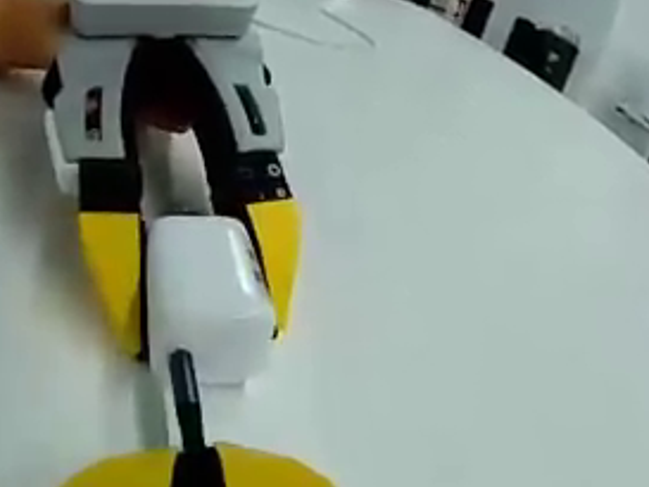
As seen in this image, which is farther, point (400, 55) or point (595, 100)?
point (595, 100)

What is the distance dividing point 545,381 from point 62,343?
0.217 meters

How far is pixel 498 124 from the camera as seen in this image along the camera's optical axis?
1.966 feet

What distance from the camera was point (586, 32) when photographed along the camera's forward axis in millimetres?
2448

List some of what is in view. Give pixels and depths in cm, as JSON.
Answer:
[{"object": "black plug", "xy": [181, 397], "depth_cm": 13.2}, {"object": "adapter", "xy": [205, 307], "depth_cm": 14.1}]

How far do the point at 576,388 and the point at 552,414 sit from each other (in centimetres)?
3.3

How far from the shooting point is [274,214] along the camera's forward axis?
7.34 inches

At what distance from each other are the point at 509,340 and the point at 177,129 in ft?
0.680

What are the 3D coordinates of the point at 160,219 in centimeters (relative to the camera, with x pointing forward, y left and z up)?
(15.9, 5.4, 0.8)

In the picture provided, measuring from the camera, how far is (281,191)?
19.2cm

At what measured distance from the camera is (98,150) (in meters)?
0.164

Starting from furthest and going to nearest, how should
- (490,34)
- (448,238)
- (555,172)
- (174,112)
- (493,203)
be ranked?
(490,34)
(555,172)
(493,203)
(448,238)
(174,112)

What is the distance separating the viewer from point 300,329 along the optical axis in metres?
0.199

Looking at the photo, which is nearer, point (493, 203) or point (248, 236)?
point (248, 236)

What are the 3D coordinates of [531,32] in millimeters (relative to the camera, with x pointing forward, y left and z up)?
(2596, -1278, 1188)

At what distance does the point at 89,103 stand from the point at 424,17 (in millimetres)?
1384

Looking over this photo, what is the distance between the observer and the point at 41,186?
20.8 centimetres

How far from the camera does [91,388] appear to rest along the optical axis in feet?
0.463
